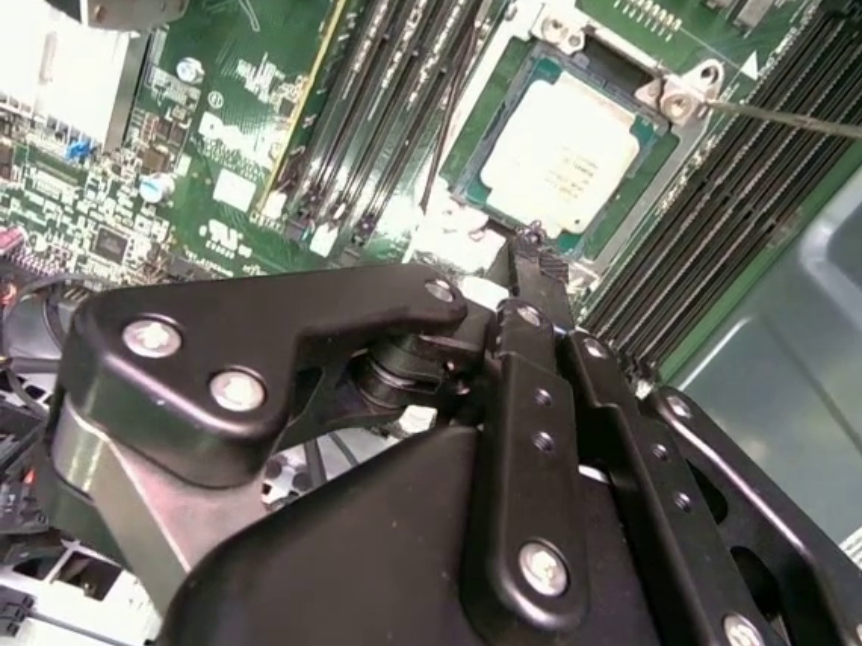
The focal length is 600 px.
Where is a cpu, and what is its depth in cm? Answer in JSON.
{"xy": [561, 159], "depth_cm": 19.9}
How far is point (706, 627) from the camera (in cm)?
6.7
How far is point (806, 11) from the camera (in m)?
0.181
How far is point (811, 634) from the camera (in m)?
0.087
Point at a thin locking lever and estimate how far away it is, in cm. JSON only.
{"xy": [785, 118], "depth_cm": 15.2}
